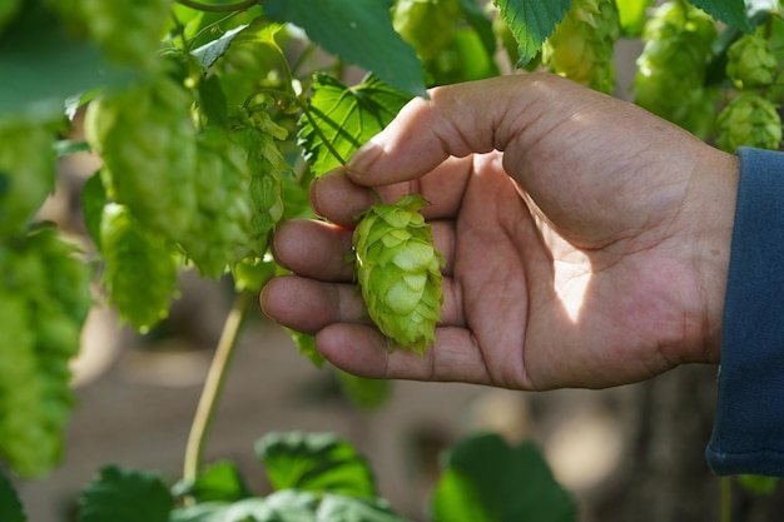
Depth comparison between the spot at pixel (46,38) and the spot at pixel (502,332): which is farther?
(1) the spot at pixel (502,332) (2) the spot at pixel (46,38)
(1)
Depth comparison between the spot at pixel (497,129) and the spot at pixel (38,429): which is farther?
(1) the spot at pixel (38,429) (2) the spot at pixel (497,129)
(2)
Give me the depth of the green hop cone @ (400,272).
(1) 48.4 centimetres (2) 99.4 centimetres (3) 203.9 centimetres (4) 418.5 centimetres
(1)
Estimate the real-world distance between the spot at pixel (502,332) and the green hop cone @ (400,272).
(1) 4.9 centimetres (2) 7.8 centimetres (3) 12.4 centimetres (4) 19.8 centimetres
(3)
For the log: distance between the spot at pixel (38,429) and the spot at pixel (497,129)?
(1) 84.1 centimetres (2) 44.3 centimetres (3) 23.4 centimetres
(3)
